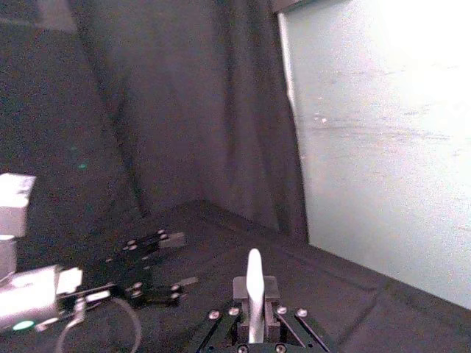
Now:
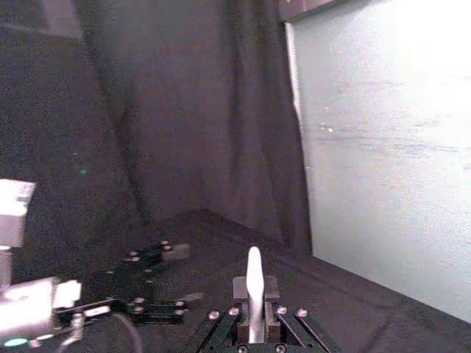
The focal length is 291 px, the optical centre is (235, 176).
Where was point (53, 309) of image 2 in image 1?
[56, 294]
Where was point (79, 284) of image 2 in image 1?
[80, 271]
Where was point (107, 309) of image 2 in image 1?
[107, 294]
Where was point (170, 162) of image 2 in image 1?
[167, 154]
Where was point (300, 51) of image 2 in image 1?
[294, 42]
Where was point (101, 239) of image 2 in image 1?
[101, 230]
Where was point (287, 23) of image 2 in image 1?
[280, 14]
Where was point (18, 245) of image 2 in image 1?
[21, 234]
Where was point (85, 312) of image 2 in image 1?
[87, 297]
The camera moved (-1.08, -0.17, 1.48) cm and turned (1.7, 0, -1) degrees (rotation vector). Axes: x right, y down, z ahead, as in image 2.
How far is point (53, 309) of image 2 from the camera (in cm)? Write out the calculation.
Same point in image 1: (56, 294)
Lens distortion: small
Without the rotation = (56, 294) rotated by (-1.7, 0, 1) degrees = (52, 301)
Disparity in y = 301 − 309 = -8 px, too small to triangulate
Estimated depth ≈ 29.1 cm
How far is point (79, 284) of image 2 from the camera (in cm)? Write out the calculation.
Same point in image 1: (80, 271)
Lens distortion: small
Without the rotation = (80, 271) rotated by (-1.7, 0, 1) degrees = (77, 278)
Disparity in y = 278 − 284 = -6 px, too small to triangulate
Estimated depth ≈ 32.2 cm
